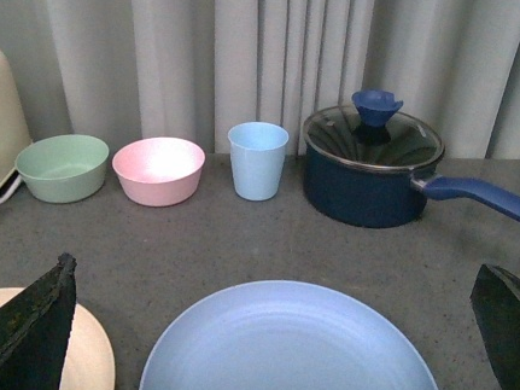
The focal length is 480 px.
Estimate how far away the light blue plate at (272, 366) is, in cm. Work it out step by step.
Actual size: about 21.8 cm
Edges: (145, 367), (426, 367)
Apparent size = 426 - 145 = 281 px
Distance from the camera = focal length * actual size / apparent size = 480 * 21.8 / 281 = 37.2 cm
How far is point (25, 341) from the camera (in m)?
0.078
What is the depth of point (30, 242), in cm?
54.2
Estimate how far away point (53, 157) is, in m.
0.668
